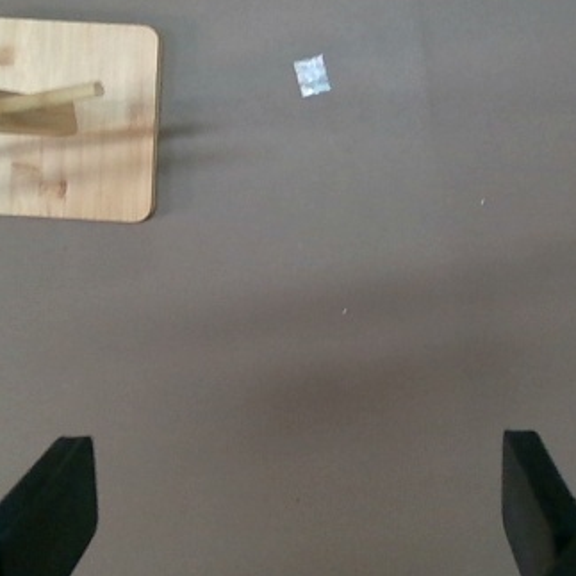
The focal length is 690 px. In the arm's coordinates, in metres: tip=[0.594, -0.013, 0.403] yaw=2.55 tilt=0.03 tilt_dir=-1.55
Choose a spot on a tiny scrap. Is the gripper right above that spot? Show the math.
Tiny scrap: pixel (312, 75)
Spot straight below the gripper: (343, 231)
Offset right in the picture ≈ -0.023 m
Offset up in the picture ≈ 0.129 m
Picture right, in the arm's axes = (cos(yaw), sin(yaw)) = (cos(2.55), sin(2.55)) = (-0.830, 0.558)
Picture up, in the arm's axes = (-sin(yaw), cos(yaw)) = (-0.558, -0.830)
Move = offset right × picture right + offset up × picture up = -0.023 × (-0.830, 0.558) + 0.129 × (-0.558, -0.830) = (-0.053, -0.120) m
Target = tip + move = (0.594, -0.013) + (-0.053, -0.120) = (0.541, -0.133) m
Length of the move = √((-0.053)² + (-0.120)²) = 0.131 m
Lined up (within 0.02 m)? 0.131 ≥ 0.02, so no
